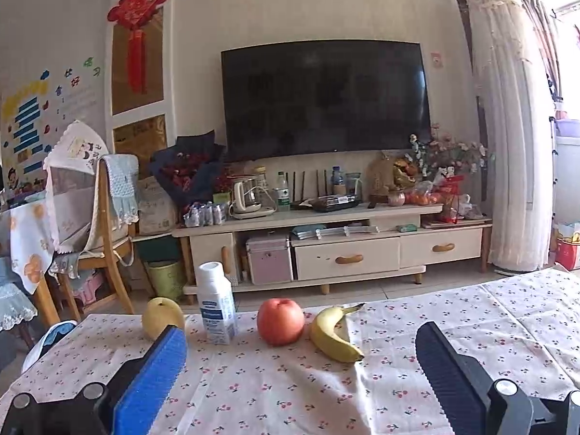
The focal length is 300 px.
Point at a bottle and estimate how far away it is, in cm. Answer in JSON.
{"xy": [214, 288], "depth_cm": 44.6}
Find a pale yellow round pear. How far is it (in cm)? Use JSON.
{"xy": [161, 312], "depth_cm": 46.3}
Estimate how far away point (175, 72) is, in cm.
150.9
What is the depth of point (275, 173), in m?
1.71
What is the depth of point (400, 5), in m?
1.40
